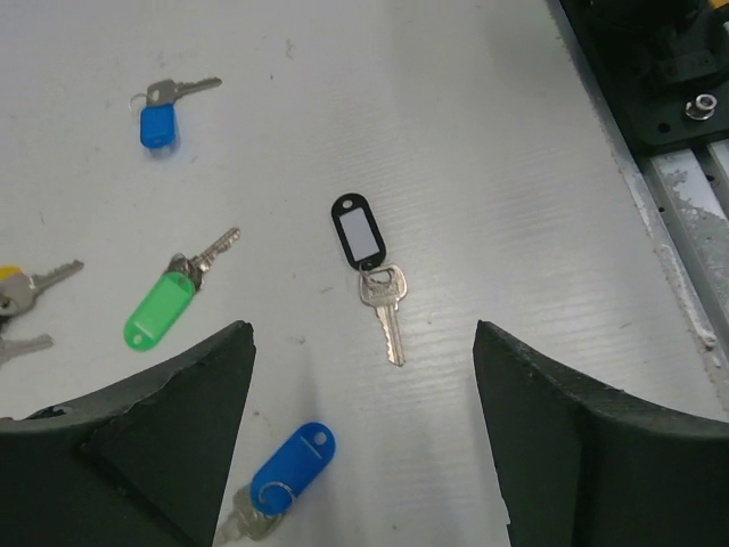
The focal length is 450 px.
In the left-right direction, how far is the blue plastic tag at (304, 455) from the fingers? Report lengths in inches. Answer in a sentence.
The side-to-side move that centers the gripper on the blue plastic tag at (304, 455) is 1.1 inches to the left.
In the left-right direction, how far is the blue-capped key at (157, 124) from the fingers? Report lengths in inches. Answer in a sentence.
The side-to-side move that centers the gripper on the blue-capped key at (157, 124) is 5.4 inches to the left.
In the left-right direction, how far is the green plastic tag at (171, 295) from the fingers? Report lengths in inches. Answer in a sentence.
The side-to-side move that centers the gripper on the green plastic tag at (171, 295) is 4.3 inches to the left.
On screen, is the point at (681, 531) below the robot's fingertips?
Yes.
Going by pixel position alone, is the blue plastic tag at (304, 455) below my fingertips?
Yes.
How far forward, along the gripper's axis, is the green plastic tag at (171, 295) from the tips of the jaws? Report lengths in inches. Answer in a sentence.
In the gripper's forward direction, the gap from the tips to the green plastic tag at (171, 295) measures 2.7 inches.
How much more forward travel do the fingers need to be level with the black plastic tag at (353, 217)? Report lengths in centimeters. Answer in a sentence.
Moving straight along its axis, the tool tip reaches the level of the black plastic tag at (353, 217) after 10.5 centimeters.
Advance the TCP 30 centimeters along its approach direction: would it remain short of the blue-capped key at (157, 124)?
no
